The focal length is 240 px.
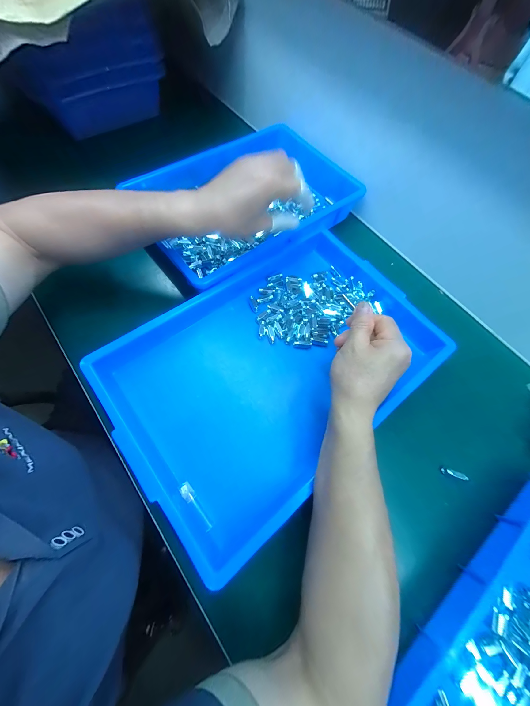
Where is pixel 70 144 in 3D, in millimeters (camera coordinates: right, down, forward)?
(-431, -461, 529)

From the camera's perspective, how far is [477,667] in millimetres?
249

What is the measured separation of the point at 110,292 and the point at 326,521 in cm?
43.2

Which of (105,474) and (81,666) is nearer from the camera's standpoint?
(81,666)

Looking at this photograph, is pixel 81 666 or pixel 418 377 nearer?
pixel 81 666

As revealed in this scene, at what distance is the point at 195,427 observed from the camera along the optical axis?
316 mm

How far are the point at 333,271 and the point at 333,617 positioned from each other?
43.3cm

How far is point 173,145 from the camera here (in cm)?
61.6

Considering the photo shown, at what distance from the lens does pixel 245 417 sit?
12.78 inches

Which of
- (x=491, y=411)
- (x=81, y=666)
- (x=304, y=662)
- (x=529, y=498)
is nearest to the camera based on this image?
(x=81, y=666)

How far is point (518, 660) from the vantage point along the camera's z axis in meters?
0.248

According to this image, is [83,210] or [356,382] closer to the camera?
[356,382]

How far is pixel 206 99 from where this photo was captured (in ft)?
1.834

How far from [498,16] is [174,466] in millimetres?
626

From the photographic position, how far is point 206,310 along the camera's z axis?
365 mm

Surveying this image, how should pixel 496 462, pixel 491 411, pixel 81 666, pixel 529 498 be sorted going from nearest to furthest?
pixel 81 666 → pixel 529 498 → pixel 496 462 → pixel 491 411

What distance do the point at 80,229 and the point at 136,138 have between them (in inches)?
18.80

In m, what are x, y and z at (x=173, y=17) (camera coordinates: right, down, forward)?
(-0.165, -0.604, 0.430)

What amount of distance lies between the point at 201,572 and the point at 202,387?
197 mm

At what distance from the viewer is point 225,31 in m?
0.456

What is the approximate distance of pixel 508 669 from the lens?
0.243m

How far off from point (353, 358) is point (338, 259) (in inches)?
9.46

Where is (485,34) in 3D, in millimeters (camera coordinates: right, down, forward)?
(253, -365, 274)
